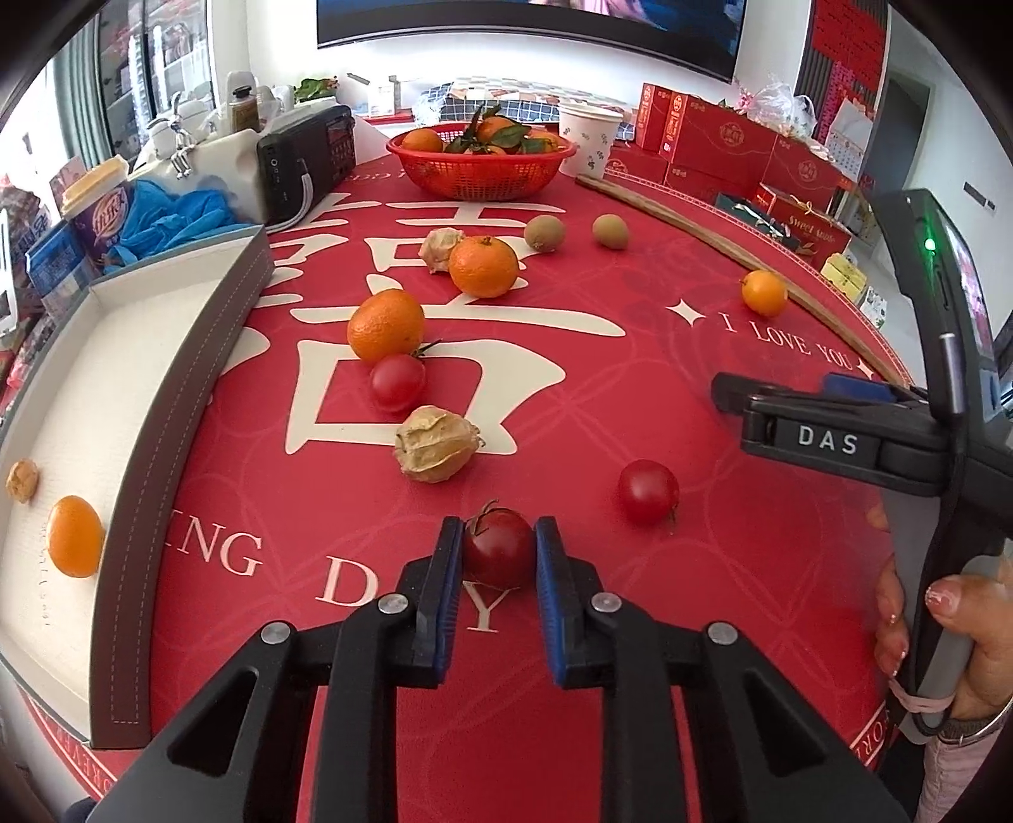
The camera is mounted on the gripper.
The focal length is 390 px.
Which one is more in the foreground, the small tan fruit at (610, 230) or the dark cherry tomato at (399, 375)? The dark cherry tomato
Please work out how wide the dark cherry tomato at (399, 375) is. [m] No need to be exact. 0.02 metres
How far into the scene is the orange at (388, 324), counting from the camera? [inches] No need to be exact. 6 inches
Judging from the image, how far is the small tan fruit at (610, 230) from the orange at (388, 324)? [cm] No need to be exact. 18 centimetres
